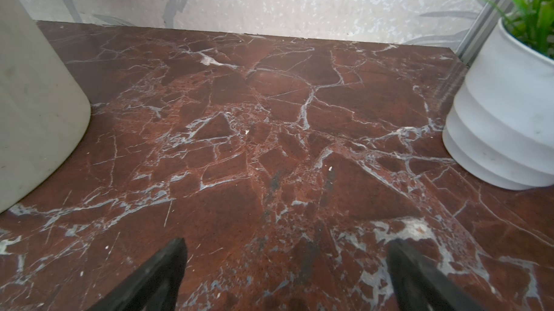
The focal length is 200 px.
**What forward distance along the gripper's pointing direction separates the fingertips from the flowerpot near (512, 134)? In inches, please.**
3.2 inches

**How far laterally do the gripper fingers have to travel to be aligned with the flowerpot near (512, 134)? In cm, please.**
18.0 centimetres to the right

